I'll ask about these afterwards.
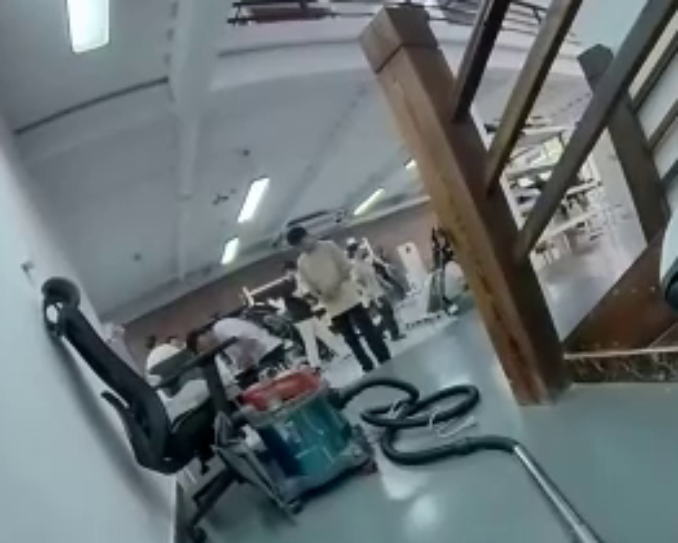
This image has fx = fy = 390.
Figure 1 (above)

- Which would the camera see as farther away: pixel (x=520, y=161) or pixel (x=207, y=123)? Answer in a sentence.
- Between pixel (x=207, y=123) and pixel (x=520, y=161), the one that lies farther from the camera is pixel (x=520, y=161).
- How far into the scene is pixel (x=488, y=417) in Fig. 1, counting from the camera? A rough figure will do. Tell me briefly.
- The depth of pixel (x=488, y=417) in Fig. 1 is 1.2 meters.
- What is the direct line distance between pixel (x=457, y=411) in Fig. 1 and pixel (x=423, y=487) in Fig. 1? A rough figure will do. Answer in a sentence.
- As the crow flies, pixel (x=457, y=411) in Fig. 1 to pixel (x=423, y=487) in Fig. 1 is 0.4 meters.
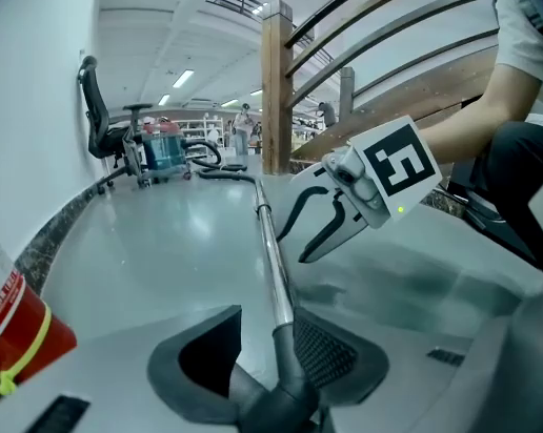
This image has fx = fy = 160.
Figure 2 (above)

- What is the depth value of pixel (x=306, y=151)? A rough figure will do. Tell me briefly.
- Measured from the camera, pixel (x=306, y=151) is 1.1 meters away.
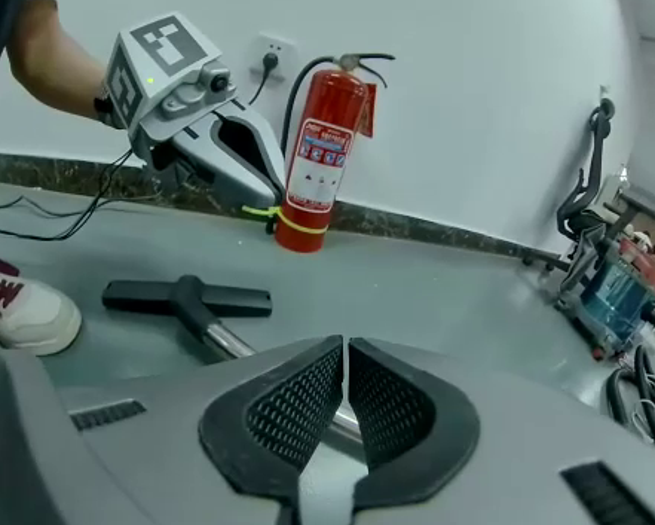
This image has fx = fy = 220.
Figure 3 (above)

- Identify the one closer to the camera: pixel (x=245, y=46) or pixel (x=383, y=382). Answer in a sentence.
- In the comparison between pixel (x=245, y=46) and pixel (x=383, y=382), the closer to the camera is pixel (x=383, y=382).
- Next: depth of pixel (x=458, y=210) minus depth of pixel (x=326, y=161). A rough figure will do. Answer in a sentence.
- Pixel (x=458, y=210) is farther from the camera than pixel (x=326, y=161) by 0.4 meters.
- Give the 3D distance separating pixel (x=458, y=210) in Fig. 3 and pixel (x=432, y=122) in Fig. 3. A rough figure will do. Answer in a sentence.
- The vector from pixel (x=458, y=210) in Fig. 3 to pixel (x=432, y=122) in Fig. 3 has a length of 0.4 meters.
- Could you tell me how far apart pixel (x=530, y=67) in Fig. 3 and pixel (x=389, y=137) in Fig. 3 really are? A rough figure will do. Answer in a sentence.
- Taking depth into account, pixel (x=530, y=67) in Fig. 3 and pixel (x=389, y=137) in Fig. 3 are 0.7 meters apart.
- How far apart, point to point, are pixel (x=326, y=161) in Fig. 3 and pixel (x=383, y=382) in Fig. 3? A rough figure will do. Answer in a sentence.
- The Euclidean distance from pixel (x=326, y=161) in Fig. 3 to pixel (x=383, y=382) in Fig. 3 measures 0.4 meters.
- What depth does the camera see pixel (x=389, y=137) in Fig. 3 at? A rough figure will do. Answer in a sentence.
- Relative to the camera, pixel (x=389, y=137) in Fig. 3 sits at a depth of 0.6 meters.
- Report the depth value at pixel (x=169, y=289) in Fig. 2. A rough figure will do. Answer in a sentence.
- Measured from the camera, pixel (x=169, y=289) in Fig. 2 is 0.2 meters away.
